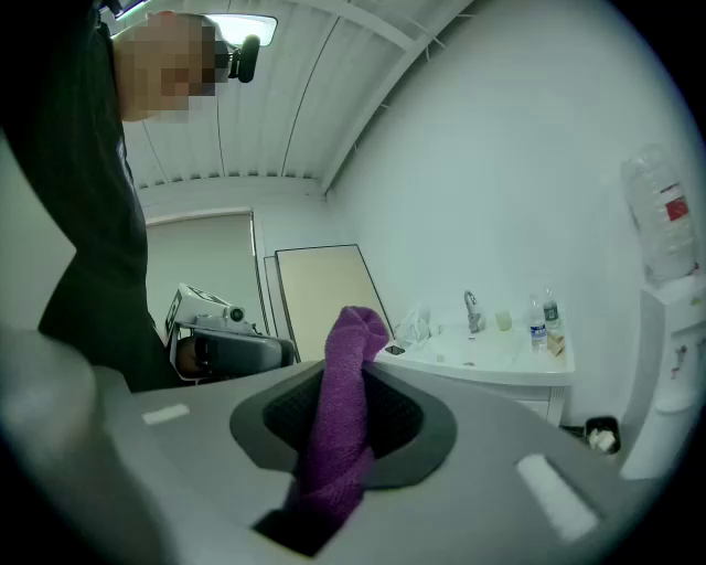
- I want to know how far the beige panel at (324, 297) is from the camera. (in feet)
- approx. 5.1 feet
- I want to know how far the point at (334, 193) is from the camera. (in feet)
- approx. 7.6 feet
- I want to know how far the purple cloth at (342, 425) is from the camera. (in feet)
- approx. 0.2 feet
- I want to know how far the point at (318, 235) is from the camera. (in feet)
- approx. 6.9 feet
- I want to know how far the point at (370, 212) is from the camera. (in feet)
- approx. 5.5 feet
